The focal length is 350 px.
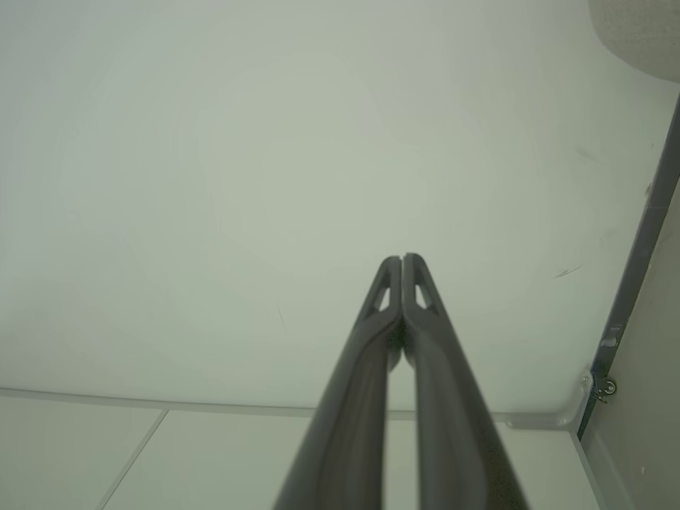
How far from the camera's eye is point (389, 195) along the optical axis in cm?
75.7

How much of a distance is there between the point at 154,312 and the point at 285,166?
1.908 ft

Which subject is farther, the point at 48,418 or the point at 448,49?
the point at 48,418

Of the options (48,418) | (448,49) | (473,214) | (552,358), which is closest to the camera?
(448,49)

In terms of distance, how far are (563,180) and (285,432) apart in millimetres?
996

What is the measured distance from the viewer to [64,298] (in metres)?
1.046

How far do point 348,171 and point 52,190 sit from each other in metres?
0.686

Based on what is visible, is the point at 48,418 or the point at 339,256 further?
the point at 48,418

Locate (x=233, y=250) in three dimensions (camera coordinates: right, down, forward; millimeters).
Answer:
(-251, -10, 882)

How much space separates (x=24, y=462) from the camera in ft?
3.435

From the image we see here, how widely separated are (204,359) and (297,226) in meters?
0.549

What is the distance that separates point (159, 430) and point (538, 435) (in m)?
1.152

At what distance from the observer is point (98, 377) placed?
1.198 metres

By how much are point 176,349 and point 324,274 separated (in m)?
0.537

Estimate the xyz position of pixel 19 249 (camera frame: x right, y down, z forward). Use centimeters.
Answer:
(-81.9, -1.1, 98.6)

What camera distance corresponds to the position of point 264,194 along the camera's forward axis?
801 millimetres

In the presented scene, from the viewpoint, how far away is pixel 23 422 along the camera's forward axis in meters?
1.184

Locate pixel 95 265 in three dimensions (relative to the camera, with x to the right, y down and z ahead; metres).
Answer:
(-0.621, 0.031, 0.972)

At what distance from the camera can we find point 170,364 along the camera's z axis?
3.649 ft

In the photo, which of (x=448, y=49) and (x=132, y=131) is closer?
(x=448, y=49)

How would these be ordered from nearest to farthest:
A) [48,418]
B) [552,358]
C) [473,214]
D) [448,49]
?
[448,49], [473,214], [552,358], [48,418]

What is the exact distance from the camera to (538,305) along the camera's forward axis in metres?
0.819

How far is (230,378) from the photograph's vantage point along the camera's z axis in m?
1.103
